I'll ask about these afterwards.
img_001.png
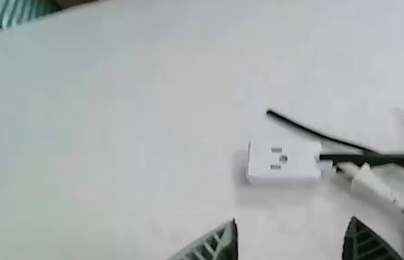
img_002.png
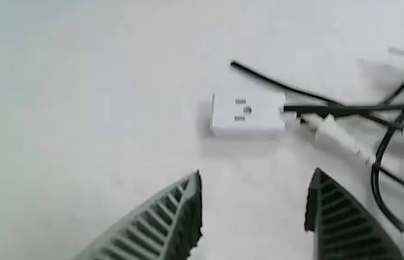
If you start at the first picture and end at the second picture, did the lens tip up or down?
down
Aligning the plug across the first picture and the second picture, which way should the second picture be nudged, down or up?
down
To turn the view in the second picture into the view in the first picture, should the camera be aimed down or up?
up
